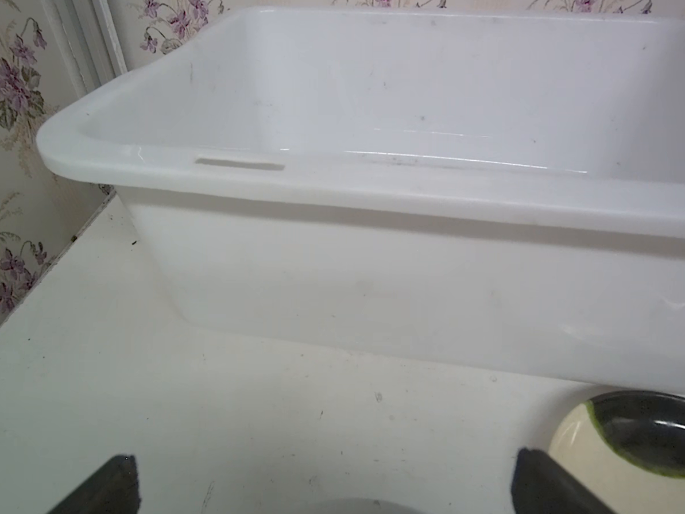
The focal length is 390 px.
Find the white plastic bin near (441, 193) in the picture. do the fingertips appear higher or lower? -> Lower.
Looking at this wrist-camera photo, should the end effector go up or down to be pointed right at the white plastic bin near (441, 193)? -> Up.
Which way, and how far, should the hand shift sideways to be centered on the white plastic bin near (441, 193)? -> Right: 4.3 centimetres.
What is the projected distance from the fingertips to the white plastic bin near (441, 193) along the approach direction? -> 7.3 centimetres.
